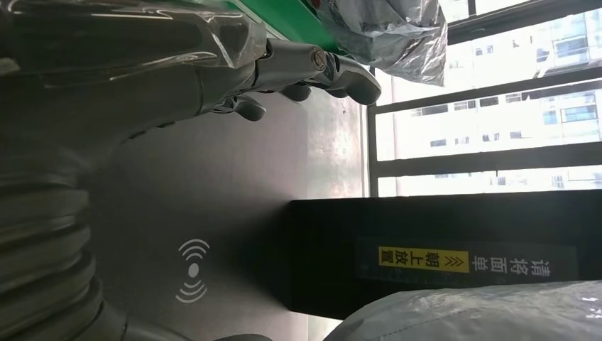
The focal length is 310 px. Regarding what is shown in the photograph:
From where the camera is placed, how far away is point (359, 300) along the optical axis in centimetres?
28.8

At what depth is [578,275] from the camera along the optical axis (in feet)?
0.675
